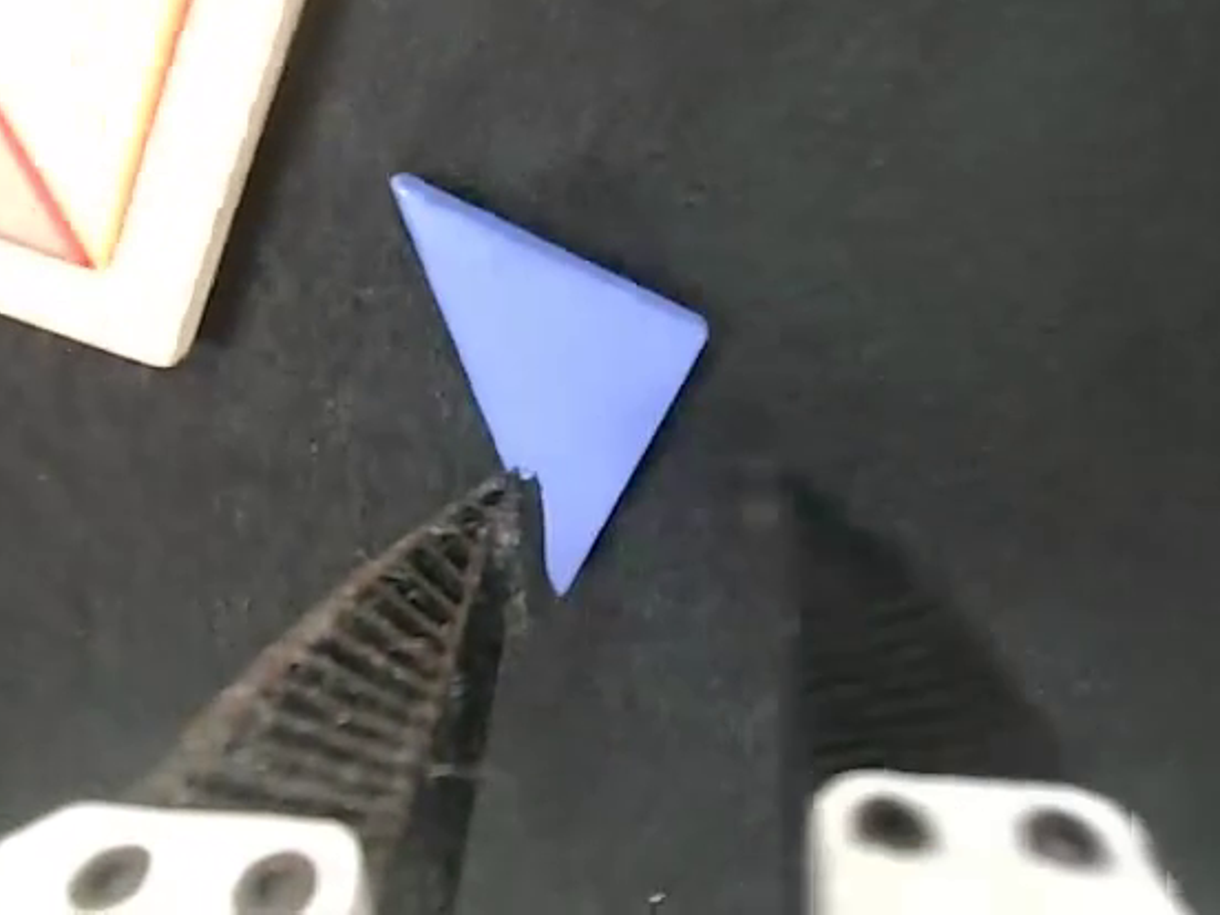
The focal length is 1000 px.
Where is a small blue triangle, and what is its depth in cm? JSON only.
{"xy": [580, 356], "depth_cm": 14.3}
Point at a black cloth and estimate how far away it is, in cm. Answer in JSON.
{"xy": [973, 135], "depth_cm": 14.4}
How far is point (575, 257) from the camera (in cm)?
14.2
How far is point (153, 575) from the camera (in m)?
0.15
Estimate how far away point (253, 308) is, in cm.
14.3
